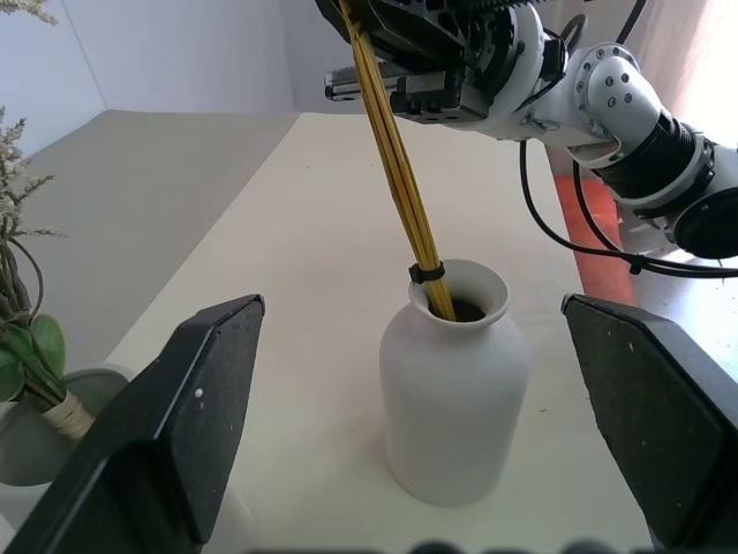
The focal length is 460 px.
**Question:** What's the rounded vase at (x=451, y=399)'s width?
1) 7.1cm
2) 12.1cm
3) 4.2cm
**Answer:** 1)

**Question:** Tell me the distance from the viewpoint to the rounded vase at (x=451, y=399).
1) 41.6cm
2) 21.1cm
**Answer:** 2)

